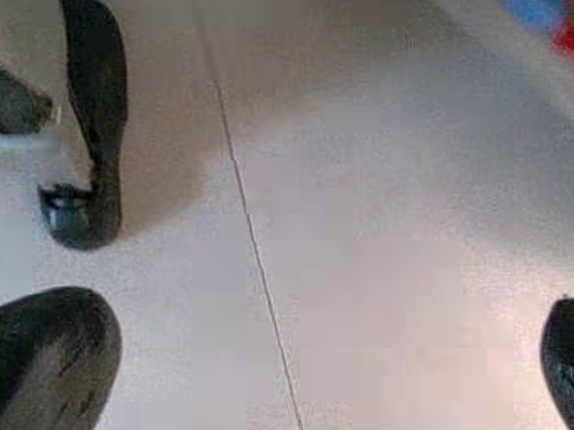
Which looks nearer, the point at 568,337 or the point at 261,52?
the point at 568,337

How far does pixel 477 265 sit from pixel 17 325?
62.4 centimetres

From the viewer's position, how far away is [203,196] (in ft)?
2.106

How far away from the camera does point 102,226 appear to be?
61.0 centimetres

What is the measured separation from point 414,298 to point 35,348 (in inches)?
24.16

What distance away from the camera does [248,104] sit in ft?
2.078

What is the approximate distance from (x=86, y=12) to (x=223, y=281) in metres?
0.269

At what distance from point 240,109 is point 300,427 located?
1.055 feet

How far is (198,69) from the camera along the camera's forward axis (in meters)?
0.628

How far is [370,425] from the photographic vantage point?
0.682 m

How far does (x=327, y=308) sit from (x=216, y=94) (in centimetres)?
22.9

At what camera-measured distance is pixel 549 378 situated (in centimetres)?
9.6

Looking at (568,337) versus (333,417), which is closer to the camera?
(568,337)

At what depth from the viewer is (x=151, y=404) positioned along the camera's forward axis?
66.6 cm

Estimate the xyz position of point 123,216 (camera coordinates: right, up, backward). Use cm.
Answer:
(-15.2, -0.2, -63.6)

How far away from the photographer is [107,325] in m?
0.097

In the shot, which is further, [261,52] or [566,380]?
[261,52]

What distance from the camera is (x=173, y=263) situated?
0.647 metres

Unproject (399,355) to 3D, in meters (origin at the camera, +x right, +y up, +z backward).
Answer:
(0.113, -0.141, -0.672)

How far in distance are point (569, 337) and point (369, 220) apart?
1.849 ft

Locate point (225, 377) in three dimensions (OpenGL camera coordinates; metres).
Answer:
(-0.061, -0.162, -0.667)
